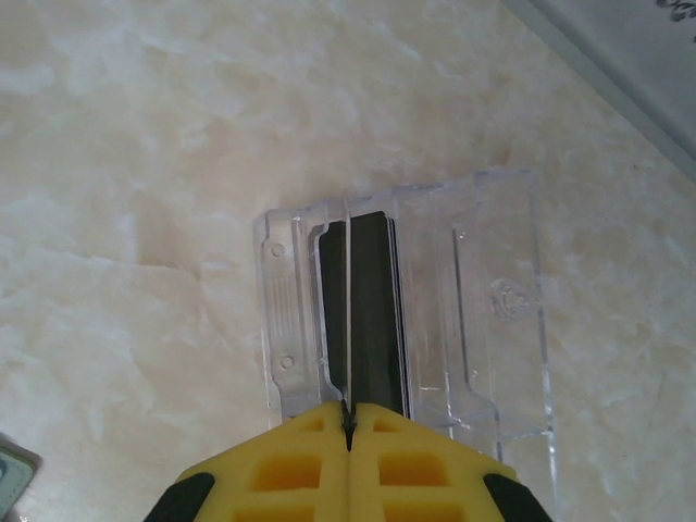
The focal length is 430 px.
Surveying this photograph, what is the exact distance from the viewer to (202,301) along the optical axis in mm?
226

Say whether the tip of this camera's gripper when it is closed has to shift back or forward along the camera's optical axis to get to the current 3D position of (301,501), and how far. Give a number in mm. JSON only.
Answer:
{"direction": "back", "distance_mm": 35}

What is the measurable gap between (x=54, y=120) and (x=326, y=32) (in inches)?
5.97

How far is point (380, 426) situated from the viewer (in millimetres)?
81

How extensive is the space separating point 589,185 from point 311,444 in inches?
11.15

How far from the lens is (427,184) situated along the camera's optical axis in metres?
0.257

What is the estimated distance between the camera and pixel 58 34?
0.213m

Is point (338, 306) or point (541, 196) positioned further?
point (541, 196)

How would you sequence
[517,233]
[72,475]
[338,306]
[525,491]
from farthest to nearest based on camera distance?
[517,233], [72,475], [338,306], [525,491]

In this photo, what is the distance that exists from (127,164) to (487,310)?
0.719 ft

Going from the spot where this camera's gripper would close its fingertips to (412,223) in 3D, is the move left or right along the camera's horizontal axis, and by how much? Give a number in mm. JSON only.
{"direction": "right", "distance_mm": 38}

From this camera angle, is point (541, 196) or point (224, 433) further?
point (541, 196)

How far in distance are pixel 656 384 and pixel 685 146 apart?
171mm

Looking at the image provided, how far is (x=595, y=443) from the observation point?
0.280m

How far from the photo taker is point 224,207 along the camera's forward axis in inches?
9.04

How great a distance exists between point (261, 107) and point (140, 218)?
0.088 meters

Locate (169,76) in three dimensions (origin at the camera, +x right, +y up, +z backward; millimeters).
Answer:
(-95, 100, -225)

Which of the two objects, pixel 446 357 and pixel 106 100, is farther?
pixel 446 357

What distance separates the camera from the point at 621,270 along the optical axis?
0.946 feet

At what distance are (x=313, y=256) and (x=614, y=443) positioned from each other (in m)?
0.238

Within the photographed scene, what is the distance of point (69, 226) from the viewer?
0.212 metres

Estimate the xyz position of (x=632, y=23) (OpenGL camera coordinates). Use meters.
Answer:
(0.182, 0.156, -0.272)

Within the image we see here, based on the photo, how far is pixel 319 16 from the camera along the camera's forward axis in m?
0.244

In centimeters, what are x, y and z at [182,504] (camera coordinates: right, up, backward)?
(-2.2, -3.2, -5.7)

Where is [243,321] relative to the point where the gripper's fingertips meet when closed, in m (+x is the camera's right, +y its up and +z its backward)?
(-0.057, 0.005, -0.137)

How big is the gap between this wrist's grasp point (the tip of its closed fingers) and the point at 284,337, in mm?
145

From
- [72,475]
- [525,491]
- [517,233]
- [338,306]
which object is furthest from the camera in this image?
[517,233]
